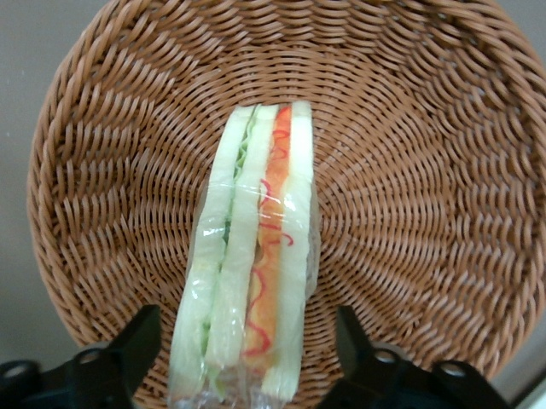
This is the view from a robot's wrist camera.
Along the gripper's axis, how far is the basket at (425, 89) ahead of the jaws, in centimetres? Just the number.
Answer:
5.3
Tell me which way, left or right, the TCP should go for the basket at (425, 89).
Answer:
right
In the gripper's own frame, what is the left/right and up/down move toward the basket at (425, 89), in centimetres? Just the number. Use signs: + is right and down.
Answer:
[10.2, -11.7]
